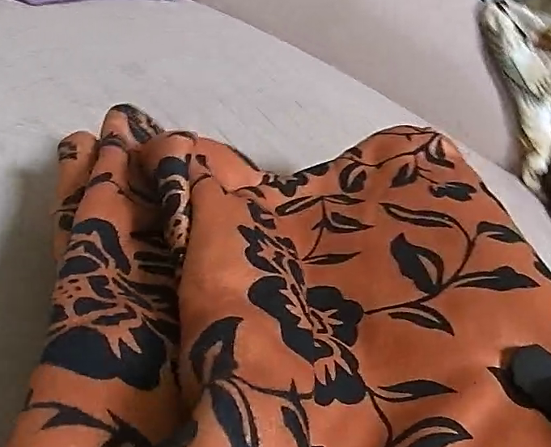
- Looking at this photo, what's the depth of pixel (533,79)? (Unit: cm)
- 76.3 cm
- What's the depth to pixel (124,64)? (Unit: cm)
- 37.8 cm
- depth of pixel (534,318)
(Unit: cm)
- 19.5 cm
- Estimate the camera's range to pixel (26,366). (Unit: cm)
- 18.4 cm
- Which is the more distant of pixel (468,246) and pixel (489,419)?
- Pixel (468,246)
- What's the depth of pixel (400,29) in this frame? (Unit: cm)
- 68.6 cm
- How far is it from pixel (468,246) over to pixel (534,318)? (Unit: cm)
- 4.8 cm
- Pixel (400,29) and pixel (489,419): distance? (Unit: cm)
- 64.9 cm
